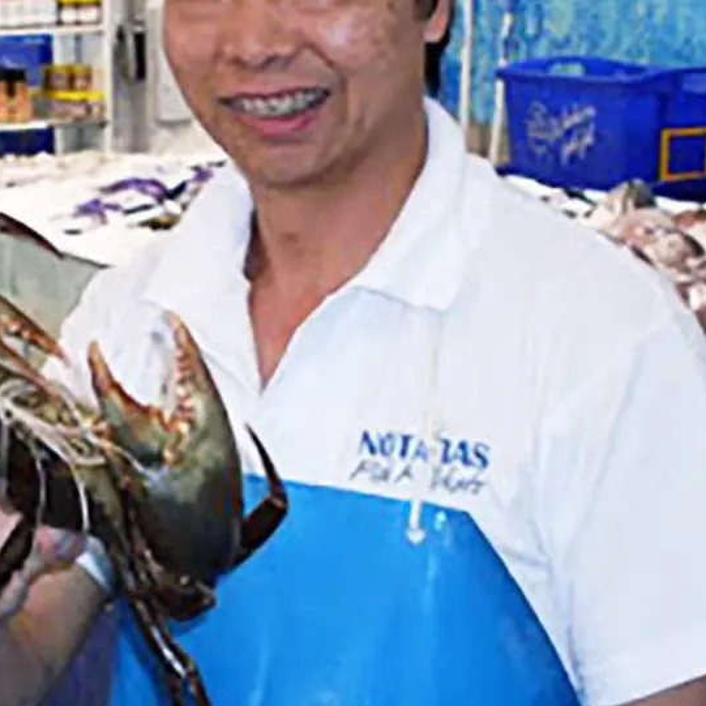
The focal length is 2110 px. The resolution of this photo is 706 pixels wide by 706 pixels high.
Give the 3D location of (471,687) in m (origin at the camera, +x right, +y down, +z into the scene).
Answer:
(0.09, 0.26, 1.62)

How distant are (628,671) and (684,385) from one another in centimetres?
21

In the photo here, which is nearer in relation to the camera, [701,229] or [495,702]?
[495,702]

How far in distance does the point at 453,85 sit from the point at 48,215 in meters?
3.11

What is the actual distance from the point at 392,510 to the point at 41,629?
314 millimetres

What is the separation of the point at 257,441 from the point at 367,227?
266 mm

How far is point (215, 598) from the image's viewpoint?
1.63 metres

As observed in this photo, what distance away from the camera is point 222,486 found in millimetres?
1463

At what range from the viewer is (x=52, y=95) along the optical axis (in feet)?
26.9

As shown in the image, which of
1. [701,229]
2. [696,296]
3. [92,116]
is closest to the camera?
[696,296]

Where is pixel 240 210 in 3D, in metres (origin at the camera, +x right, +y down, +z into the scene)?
(-0.10, -0.12, 1.81)

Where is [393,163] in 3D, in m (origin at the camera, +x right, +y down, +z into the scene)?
(0.03, -0.15, 1.68)

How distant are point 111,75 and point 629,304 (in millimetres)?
6806

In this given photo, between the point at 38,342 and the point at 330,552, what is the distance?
294mm

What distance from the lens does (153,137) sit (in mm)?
8426

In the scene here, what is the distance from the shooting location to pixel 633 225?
12.4 feet

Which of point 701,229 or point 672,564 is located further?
point 701,229

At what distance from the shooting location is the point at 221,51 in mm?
1595

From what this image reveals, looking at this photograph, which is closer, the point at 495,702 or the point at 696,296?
the point at 495,702

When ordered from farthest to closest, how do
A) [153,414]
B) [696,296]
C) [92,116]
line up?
[92,116] → [696,296] → [153,414]

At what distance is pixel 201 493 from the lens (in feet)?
4.80

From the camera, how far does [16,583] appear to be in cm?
152

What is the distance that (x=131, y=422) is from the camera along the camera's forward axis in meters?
1.48
